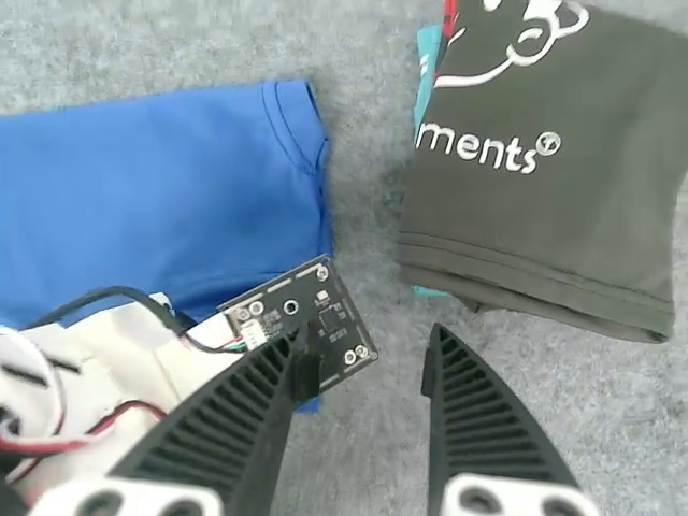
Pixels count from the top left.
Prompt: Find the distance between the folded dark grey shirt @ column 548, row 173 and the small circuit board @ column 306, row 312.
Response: About 0.174 m

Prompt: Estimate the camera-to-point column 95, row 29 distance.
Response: About 0.298 m

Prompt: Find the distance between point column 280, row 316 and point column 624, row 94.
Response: About 0.227 m

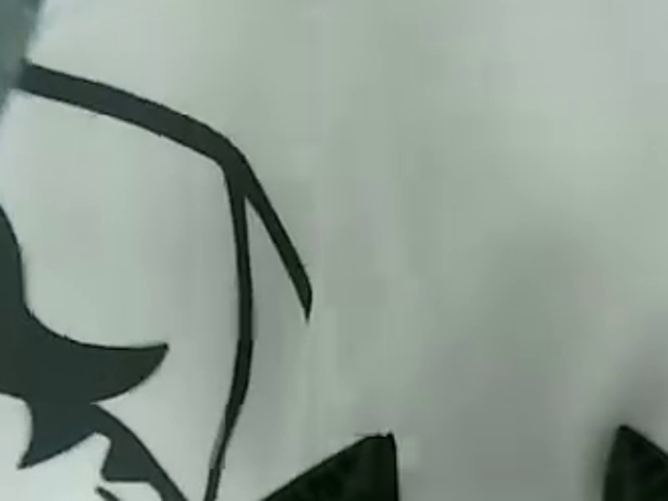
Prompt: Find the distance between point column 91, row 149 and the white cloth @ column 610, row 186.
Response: About 0.089 m

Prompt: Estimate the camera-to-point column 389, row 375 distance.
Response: About 0.147 m

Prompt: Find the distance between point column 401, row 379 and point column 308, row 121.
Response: About 0.045 m

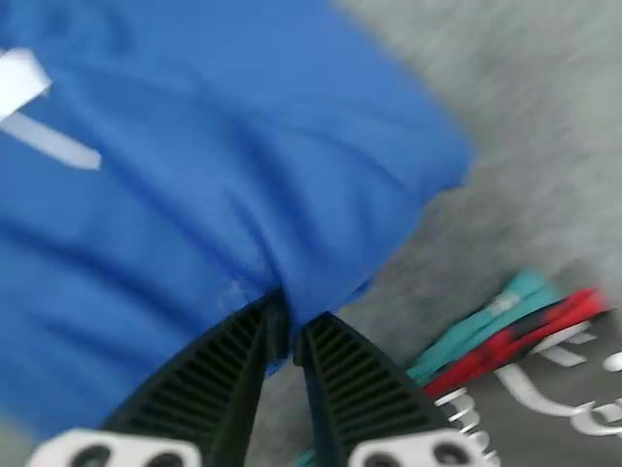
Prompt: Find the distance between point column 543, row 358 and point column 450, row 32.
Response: About 0.159 m

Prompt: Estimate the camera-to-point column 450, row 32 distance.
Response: About 0.213 m

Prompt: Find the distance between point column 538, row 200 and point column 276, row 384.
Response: About 0.174 m

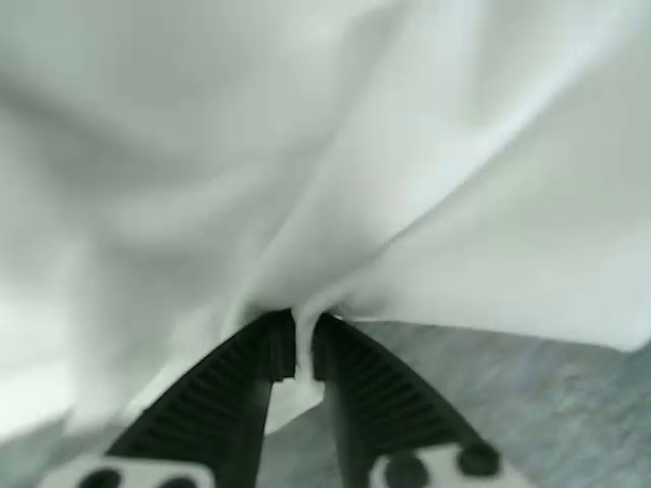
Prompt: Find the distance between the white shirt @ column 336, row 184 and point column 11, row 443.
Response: About 0.141 m

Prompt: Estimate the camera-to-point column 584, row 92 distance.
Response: About 0.125 m

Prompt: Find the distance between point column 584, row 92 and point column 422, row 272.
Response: About 0.068 m

